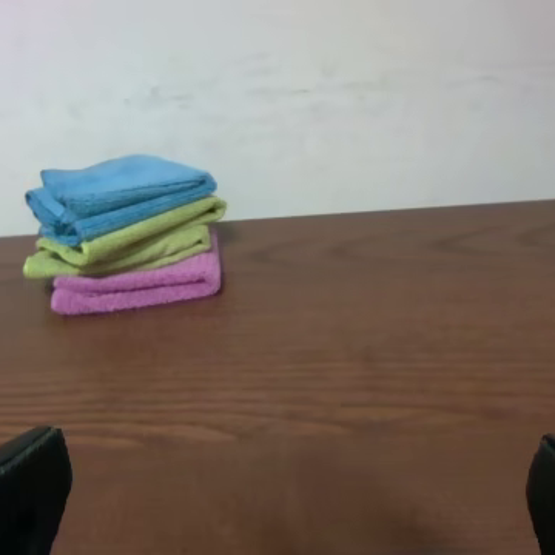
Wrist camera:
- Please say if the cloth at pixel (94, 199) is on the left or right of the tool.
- Should be left.
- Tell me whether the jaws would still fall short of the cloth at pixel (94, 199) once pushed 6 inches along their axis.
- Yes
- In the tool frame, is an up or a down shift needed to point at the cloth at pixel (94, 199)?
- It's down in the gripper's frame.
